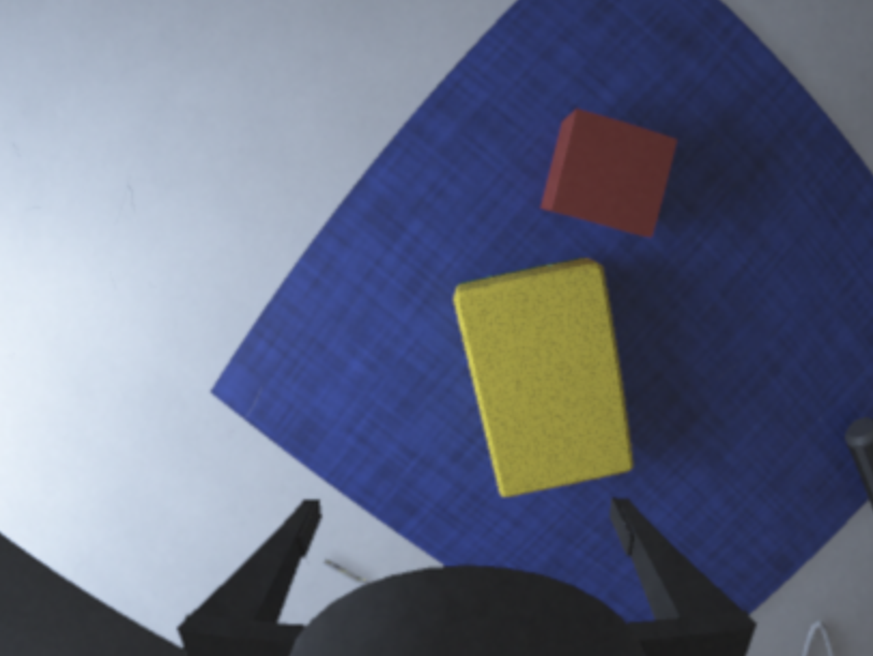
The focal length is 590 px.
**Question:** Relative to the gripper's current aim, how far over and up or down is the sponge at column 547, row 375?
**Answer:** Right by 0.036 m / up by 0.006 m

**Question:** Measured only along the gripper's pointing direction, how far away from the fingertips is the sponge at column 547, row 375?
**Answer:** 0.104 m

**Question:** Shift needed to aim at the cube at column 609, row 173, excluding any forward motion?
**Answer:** Right by 0.057 m / up by 0.093 m

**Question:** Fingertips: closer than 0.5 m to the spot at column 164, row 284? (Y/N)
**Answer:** Y

